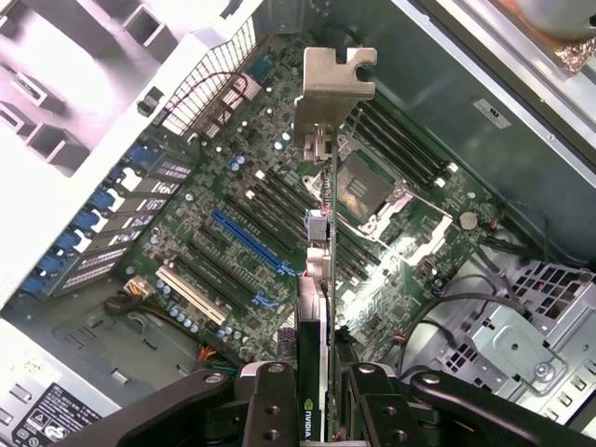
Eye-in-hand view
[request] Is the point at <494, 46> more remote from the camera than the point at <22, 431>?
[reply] yes
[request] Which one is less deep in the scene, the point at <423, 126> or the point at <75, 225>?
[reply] The point at <75, 225>, I think.
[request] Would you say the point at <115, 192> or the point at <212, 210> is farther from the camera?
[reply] The farther one is the point at <212, 210>.
